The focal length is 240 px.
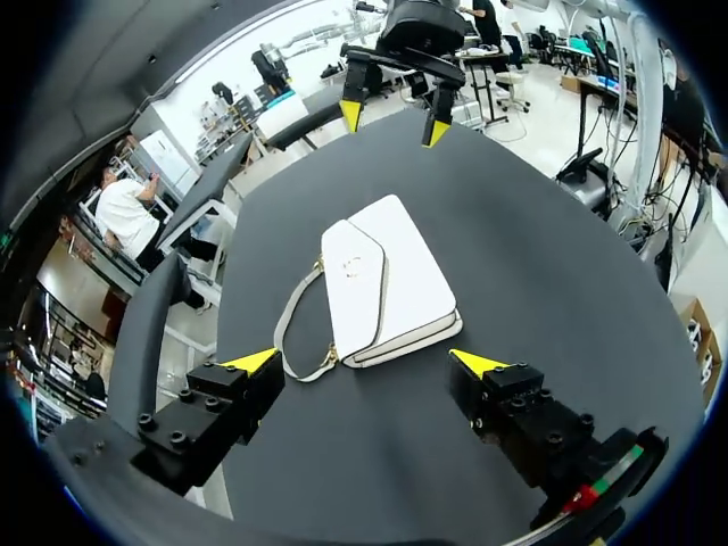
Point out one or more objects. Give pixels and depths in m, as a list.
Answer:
- bag [388, 280]: 0.256 m

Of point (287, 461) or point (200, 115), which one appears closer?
point (287, 461)

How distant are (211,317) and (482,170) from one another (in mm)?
2197

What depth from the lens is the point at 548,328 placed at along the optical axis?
0.203 m

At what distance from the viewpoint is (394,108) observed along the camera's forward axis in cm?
291.4

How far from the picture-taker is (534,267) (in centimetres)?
24.8

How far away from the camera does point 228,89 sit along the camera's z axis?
299.3 centimetres

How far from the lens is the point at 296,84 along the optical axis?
3.622m

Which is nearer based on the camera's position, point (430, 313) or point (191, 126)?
point (430, 313)

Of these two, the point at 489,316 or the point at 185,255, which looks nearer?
the point at 489,316

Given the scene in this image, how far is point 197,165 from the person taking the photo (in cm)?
358.7

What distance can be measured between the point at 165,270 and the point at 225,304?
704 mm

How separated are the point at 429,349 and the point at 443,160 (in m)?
0.378

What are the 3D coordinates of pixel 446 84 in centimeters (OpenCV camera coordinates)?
(9.9, -22.3, 21.2)

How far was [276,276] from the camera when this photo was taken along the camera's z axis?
17.02 inches

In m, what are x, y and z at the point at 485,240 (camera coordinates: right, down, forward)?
(0.167, -0.042, 0.301)

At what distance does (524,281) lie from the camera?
9.66 inches

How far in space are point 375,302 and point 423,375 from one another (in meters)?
0.097
